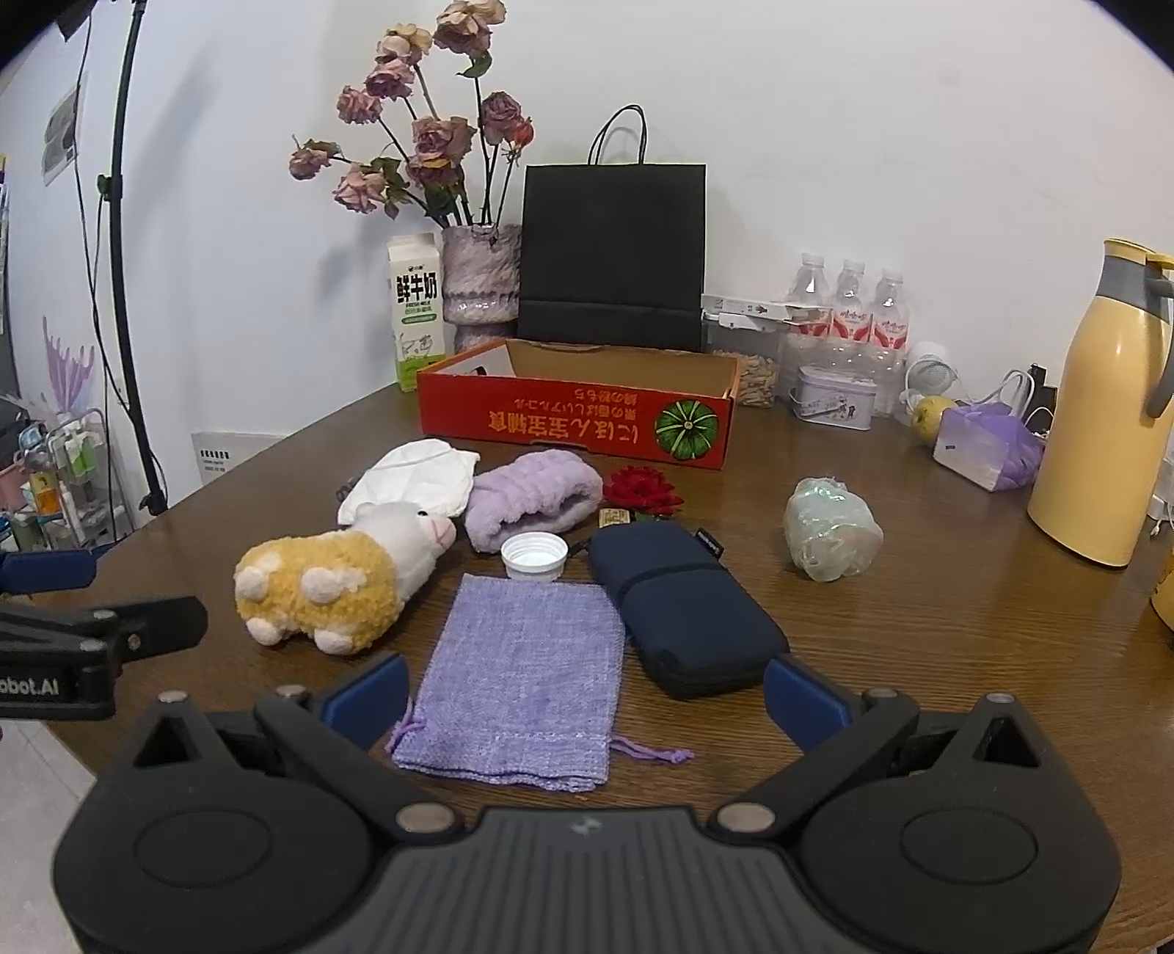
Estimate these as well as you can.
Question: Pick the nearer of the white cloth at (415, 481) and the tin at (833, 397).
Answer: white cloth

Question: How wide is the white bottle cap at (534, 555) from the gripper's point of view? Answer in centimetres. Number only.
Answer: 4.2

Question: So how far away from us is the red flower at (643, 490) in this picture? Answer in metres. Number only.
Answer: 0.396

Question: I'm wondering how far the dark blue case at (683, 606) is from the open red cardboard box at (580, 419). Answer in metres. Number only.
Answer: 0.291

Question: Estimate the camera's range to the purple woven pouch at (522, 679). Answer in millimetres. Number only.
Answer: 252

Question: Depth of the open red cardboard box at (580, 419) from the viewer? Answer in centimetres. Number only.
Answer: 51.2

